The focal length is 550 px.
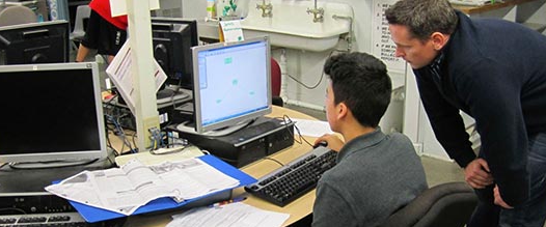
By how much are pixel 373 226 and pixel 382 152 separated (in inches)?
7.9

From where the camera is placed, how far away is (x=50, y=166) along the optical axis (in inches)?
75.8

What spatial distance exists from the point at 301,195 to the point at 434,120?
2.24 feet

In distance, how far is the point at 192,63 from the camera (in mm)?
2048

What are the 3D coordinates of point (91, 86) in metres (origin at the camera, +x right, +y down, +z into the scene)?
(-0.63, -0.09, 1.89)

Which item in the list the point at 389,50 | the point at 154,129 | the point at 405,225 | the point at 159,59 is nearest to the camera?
the point at 405,225

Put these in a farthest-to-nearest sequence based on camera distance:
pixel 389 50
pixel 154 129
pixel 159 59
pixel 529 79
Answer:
pixel 389 50, pixel 159 59, pixel 154 129, pixel 529 79

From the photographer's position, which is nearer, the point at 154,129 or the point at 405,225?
the point at 405,225

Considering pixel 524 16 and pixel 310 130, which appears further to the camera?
pixel 524 16

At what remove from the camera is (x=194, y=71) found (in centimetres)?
204

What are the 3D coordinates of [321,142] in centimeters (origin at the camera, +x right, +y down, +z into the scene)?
(20, 12, 225)

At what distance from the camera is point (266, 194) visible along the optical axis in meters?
1.82

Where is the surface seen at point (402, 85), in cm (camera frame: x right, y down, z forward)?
(96, -21, 409)

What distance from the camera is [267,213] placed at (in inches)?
68.1

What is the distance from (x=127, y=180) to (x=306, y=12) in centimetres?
330

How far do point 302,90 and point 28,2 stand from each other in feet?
11.6

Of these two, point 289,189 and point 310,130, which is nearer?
point 289,189

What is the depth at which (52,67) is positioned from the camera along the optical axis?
6.09ft

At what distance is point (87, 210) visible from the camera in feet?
5.15

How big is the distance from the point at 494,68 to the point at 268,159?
3.04 feet

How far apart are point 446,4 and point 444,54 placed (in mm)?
160

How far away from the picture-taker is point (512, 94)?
1.67 metres

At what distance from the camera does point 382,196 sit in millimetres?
1433
